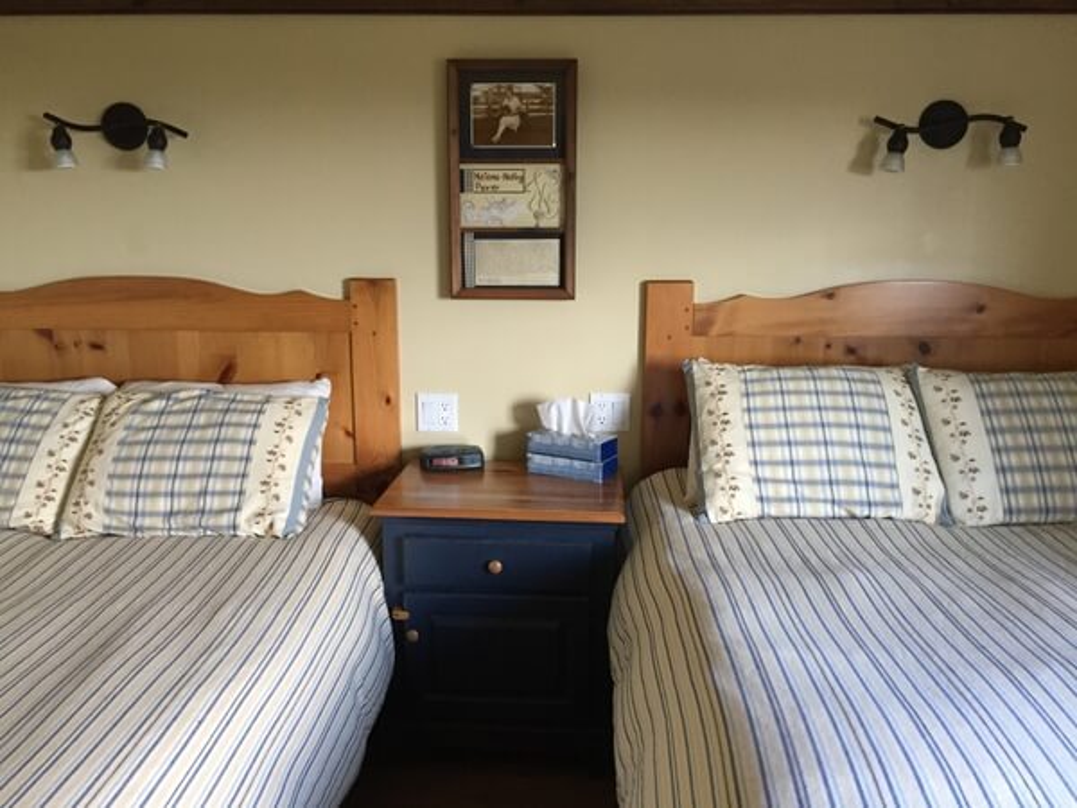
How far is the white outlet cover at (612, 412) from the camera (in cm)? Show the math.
Edge pixels: (589, 406), (630, 406)
Real size ≈ 11.1 cm
Size in the image = 630 - 589 = 41 px
Focal length ≈ 830 px
Distance = focal length · real size / size in the image = 830 · 11.1 / 41 = 224.7 cm
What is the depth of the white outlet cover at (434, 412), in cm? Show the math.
Edge pixels: (416, 412), (458, 412)
Real size ≈ 11.7 cm
Size in the image = 458 - 416 = 42 px
Distance = focal length · real size / size in the image = 830 · 11.7 / 42 = 231.2 cm
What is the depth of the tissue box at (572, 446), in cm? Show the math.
Edge pixels: (525, 442), (617, 450)
Real size ≈ 23.8 cm
Size in the image = √((617 - 525)² + (450 - 442)²) = 92 px
Distance = focal length · real size / size in the image = 830 · 23.8 / 92 = 214.7 cm
